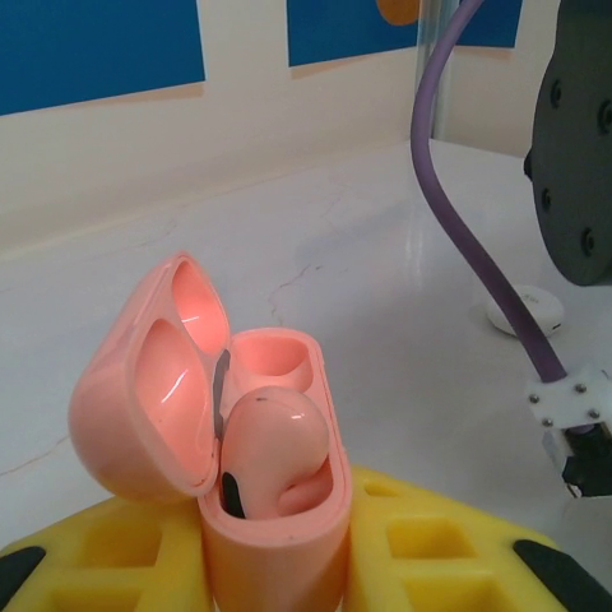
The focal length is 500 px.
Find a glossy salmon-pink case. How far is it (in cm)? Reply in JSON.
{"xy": [140, 411], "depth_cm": 5.8}
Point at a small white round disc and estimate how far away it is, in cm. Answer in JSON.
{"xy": [546, 309], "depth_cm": 33.8}
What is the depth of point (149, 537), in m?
0.070
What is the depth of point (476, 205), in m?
0.546
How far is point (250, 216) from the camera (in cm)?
55.5
